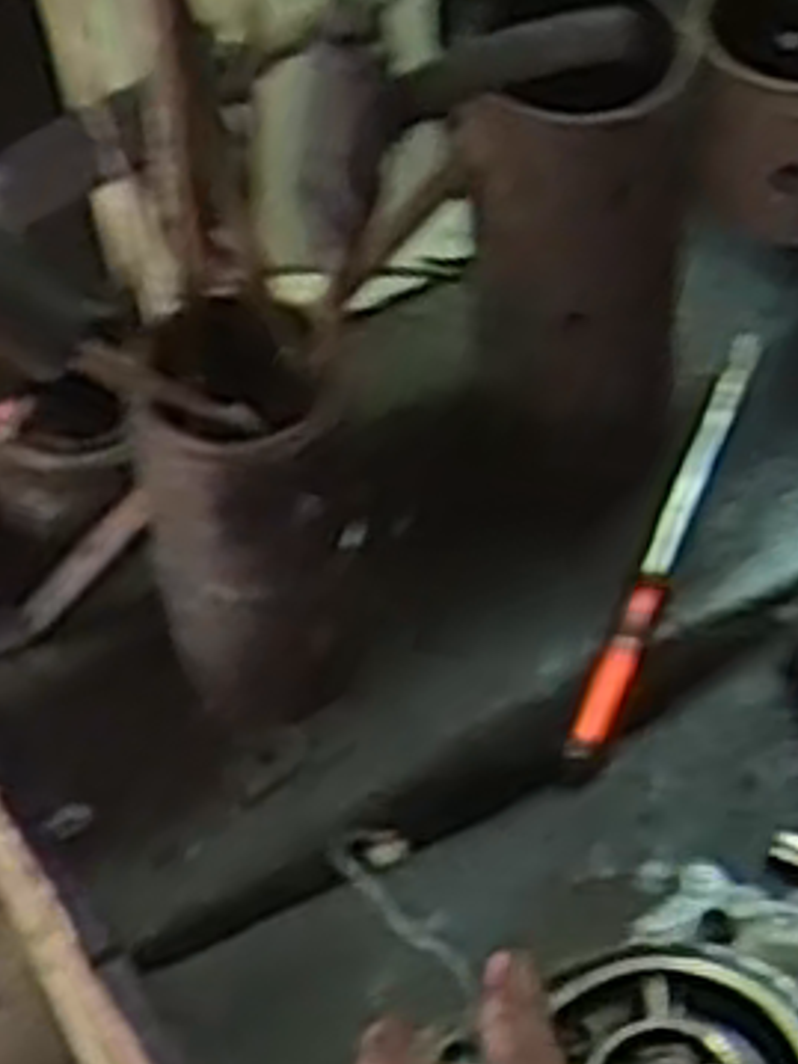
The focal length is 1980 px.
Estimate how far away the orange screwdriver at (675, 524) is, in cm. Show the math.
Edge pixels: (746, 335), (575, 772)
Physical size across the view ≈ 20.9 cm
Apparent size = sqrt((746 - 575)^2 + (772 - 335)^2) = 469 px
Depth = focal length * physical size / apparent size = 1980 * 20.9 / 469 = 88.2 cm
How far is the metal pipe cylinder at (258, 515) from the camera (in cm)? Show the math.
Edge pixels: (210, 297), (285, 726)
Physical size across the view ≈ 17.1 cm
Apparent size = sqrt((285 - 210)^2 + (726 - 297)^2) = 436 px
Depth = focal length * physical size / apparent size = 1980 * 17.1 / 436 = 77.7 cm
